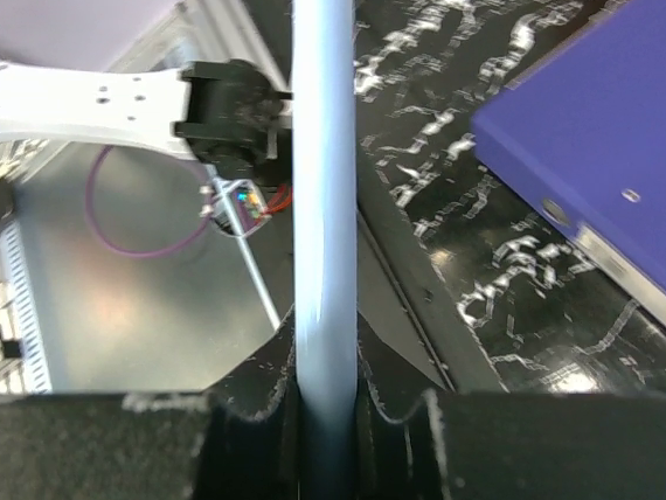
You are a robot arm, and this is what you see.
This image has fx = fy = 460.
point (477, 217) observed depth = 40.7 centimetres
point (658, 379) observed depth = 33.1 centimetres
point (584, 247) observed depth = 34.1 centimetres
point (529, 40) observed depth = 41.7 centimetres
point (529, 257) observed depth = 38.3 centimetres
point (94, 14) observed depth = 58.6 centimetres
